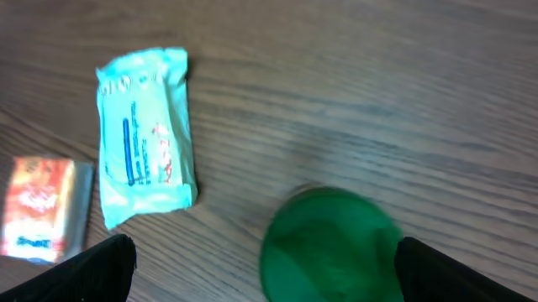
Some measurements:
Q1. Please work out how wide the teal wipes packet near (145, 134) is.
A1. 6.4 cm wide.

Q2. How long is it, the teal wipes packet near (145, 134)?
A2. It's 12.1 cm long.

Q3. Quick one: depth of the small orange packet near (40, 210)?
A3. That's 19.8 cm.

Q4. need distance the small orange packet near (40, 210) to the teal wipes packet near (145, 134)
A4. roughly 9.8 cm

